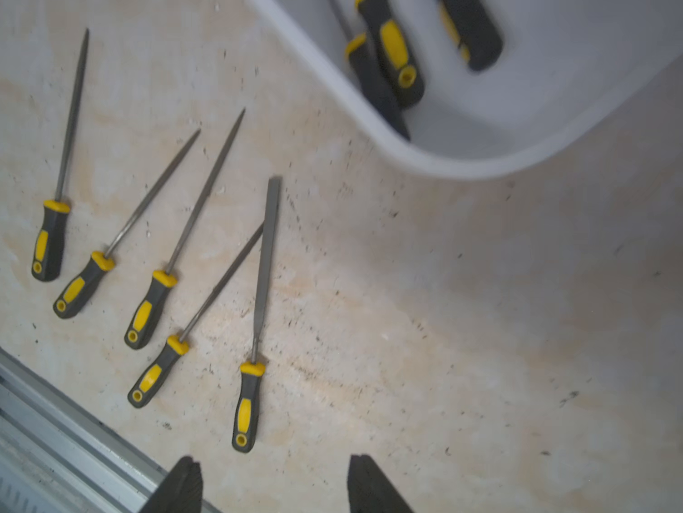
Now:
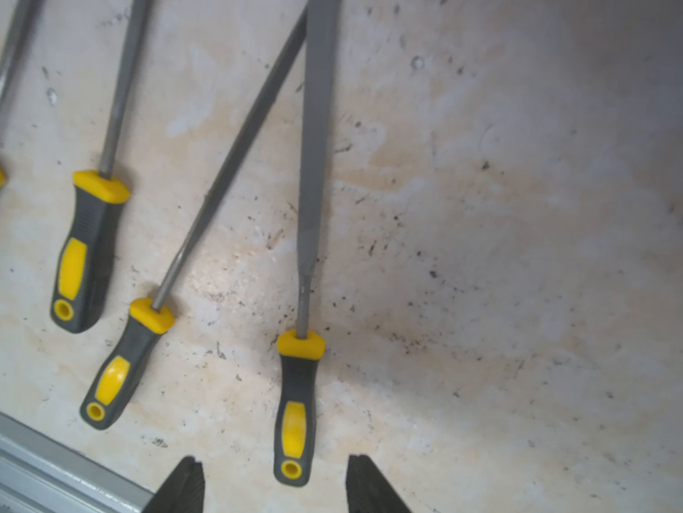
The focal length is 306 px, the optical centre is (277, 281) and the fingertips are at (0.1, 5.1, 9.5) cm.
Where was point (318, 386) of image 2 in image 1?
[262, 395]
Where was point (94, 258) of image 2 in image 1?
[154, 311]
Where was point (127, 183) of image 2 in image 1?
[176, 278]
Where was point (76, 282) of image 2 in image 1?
[143, 322]
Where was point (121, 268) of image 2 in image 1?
[165, 318]
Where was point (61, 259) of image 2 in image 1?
[137, 310]
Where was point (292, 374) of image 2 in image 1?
[247, 384]
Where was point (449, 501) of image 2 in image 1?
[331, 474]
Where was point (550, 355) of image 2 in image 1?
[374, 386]
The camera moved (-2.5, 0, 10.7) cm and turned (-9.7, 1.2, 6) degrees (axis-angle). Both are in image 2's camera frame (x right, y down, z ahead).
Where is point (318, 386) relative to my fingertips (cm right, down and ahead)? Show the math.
Same point in image 1: (262, 395)
Lens distortion: small
With the camera's turn undone = (262, 395) rotated by (9.7, -1.2, -6) degrees = (265, 340)
Disparity in x = 265 − 318 = -53 px
Pixels from centre = 265 − 277 = -12 px
Depth = (focal length × move right − pixels from centre × move ahead) ÷ disparity = (306 × (-2.5) − (-12) × 10.7) ÷ (-53) = (-765 − (-128.4)) ÷ (-53) = -636.6 ÷ (-53) = 12.0 cm
Right of the camera ≈ 1.6 cm
Down from the camera ≈ 3.8 cm
From the fingertips = (right, down, depth) − fingertips = (1.6, 3.8, 12.0) − (0.1, 5.1, 9.5) = (1.5, -1.3, 2.5) cm
If I closed now, would that point be between the fingertips? no
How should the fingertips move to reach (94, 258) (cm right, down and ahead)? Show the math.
Same point in image 1: (154, 311)
Lens distortion: small
With the camera's turn undone = (154, 311) rotated by (9.7, -1.2, -6) degrees = (148, 272)
Disparity in x = 148 − 94 = 54 px
Pixels from centre = 148 − 277 = -129 px
Depth = (focal length × move right − pixels from centre × move ahead) ÷ disparity = (306 × (-2.5) − (-129) × 10.7) ÷ 54 = (-765 − (-1380.3)) ÷ 54 = 615.3 ÷ 54 = 11.4 cm
Right of the camera = (x − centre x) × depth ÷ focal length = (94 − 277) × 11.4 ÷ 306 = -6.8 cm
Down from the camera = (y − centre y) × depth ÷ focal length = (258 − 281) × 11.4 ÷ 306 = -0.9 cm
From the fingertips = (right, down, depth) − fingertips = (-6.8, -0.9, 11.4) − (0.1, 5.1, 9.5) = (-6.9, -6.0, 1.9) cm
If I closed now, would that point be between the fingertips? no
